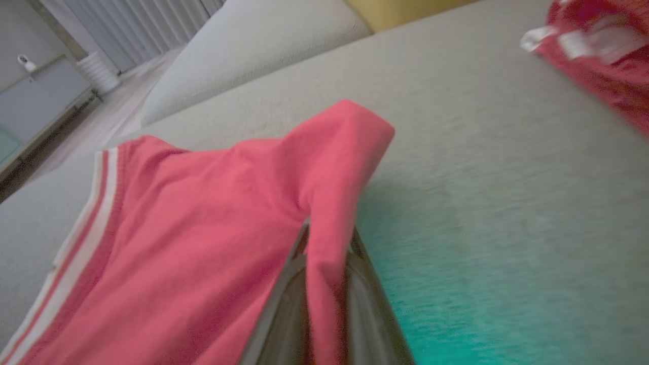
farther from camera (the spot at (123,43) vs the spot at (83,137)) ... the spot at (123,43)
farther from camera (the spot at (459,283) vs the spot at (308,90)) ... the spot at (308,90)
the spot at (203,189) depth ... 13.5 centimeters
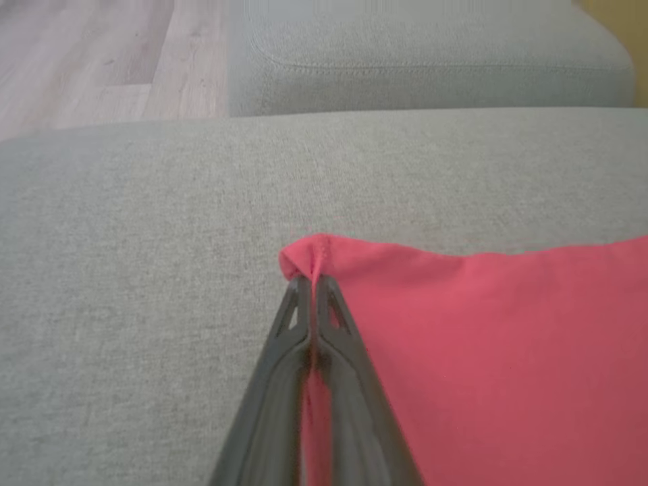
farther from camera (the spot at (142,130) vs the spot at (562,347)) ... the spot at (142,130)
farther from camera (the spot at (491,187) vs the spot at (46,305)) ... the spot at (491,187)
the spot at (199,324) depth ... 13.4 centimeters
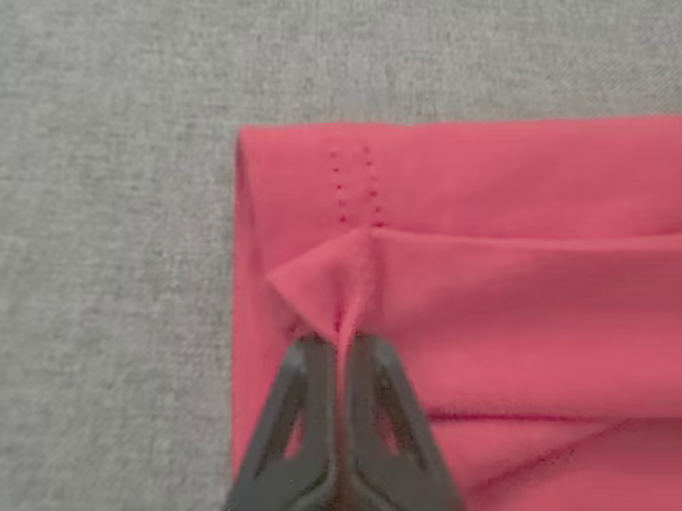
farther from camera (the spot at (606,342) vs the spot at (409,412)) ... the spot at (606,342)
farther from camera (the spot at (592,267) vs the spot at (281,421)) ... the spot at (592,267)
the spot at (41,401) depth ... 10.8 centimeters
